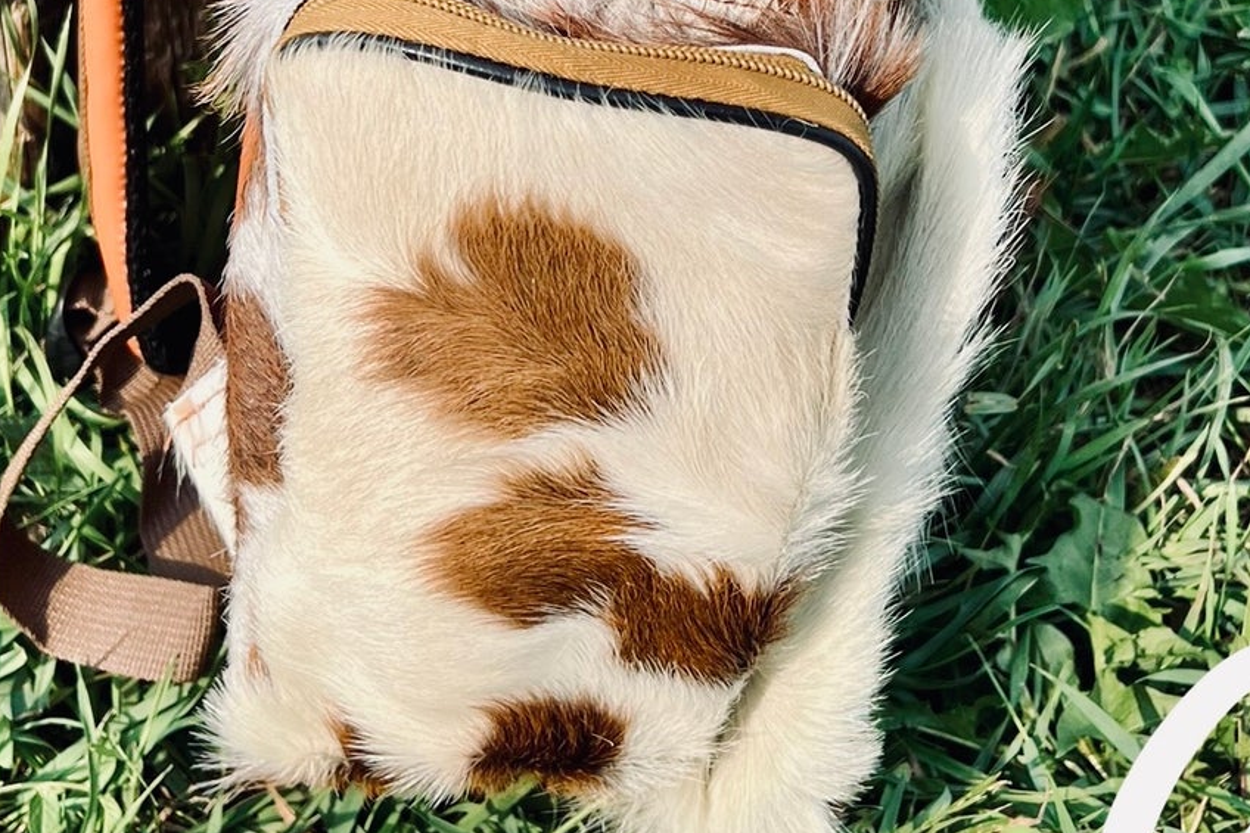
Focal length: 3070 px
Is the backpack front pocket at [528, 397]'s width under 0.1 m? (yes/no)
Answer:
No.
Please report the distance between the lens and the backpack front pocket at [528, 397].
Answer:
The depth is 62.2 cm.
